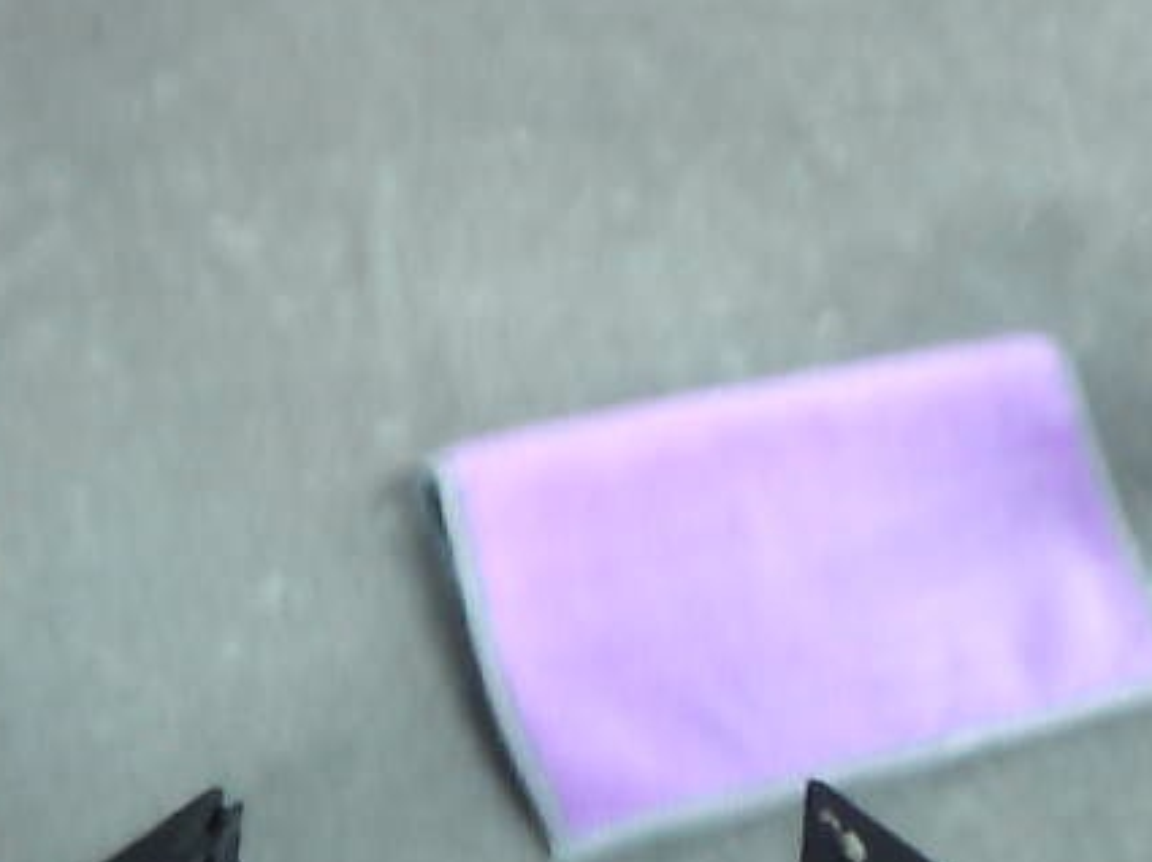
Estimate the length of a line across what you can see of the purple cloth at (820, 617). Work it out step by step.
Actual size: about 13.2 cm
Edges: (758, 382), (860, 770)
Apparent size = sqrt((860 - 758)^2 + (770 - 382)^2) = 401 px
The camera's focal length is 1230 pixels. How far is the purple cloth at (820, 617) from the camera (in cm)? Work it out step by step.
Distance from the camera = focal length * actual size / apparent size = 1230 * 13.2 / 401 = 40.5 cm
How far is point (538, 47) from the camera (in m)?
0.503
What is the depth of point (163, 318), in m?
0.391
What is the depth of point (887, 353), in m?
0.457
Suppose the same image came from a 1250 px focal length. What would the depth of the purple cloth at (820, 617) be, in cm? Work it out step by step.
Distance from the camera = focal length * actual size / apparent size = 1250 * 13.2 / 401 = 41.1 cm
